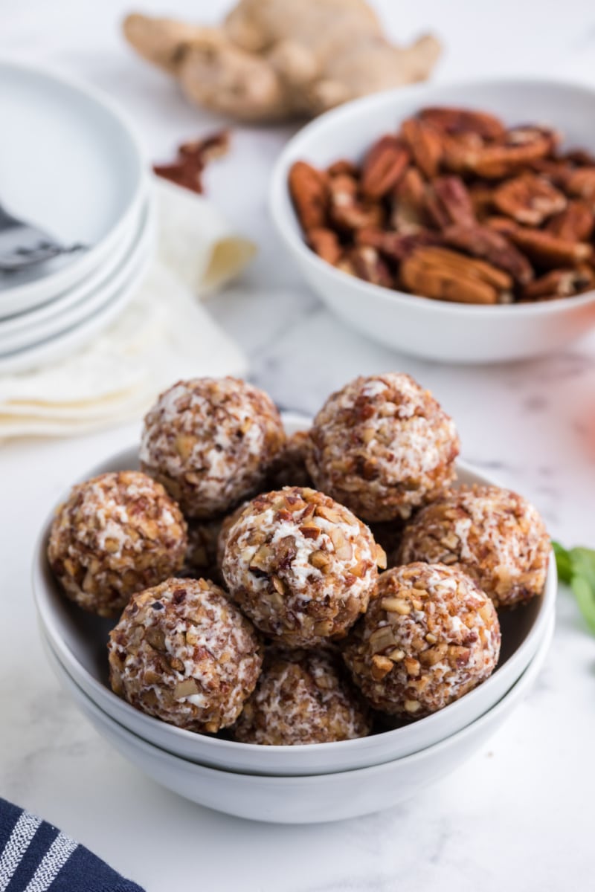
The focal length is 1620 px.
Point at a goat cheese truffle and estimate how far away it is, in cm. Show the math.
Location: (300, 566)
Opposite edges: (253, 499), (346, 629)
Size in the image = sqrt((346 - 253)^2 + (629 - 499)^2) = 160 px
Real size: about 3.8 cm
Depth = focal length * real size / size in the image = 1620 * 3.8 / 160 = 38.5 cm
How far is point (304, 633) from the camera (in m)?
0.392
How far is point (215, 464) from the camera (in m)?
0.430
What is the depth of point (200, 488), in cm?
43.3
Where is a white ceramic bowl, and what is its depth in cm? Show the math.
Location: (254, 758)
Opposite edges: (58, 658), (500, 694)
Size in the image = sqrt((500 - 58)^2 + (694 - 658)^2) = 443 px
Real size: about 10.8 cm
Depth = focal length * real size / size in the image = 1620 * 10.8 / 443 = 39.5 cm
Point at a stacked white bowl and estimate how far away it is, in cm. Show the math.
Location: (290, 766)
Opposite edges: (72, 699), (493, 731)
Size in the image = sqrt((493 - 72)^2 + (731 - 699)^2) = 422 px
Real size: about 10.3 cm
Depth = focal length * real size / size in the image = 1620 * 10.3 / 422 = 39.5 cm
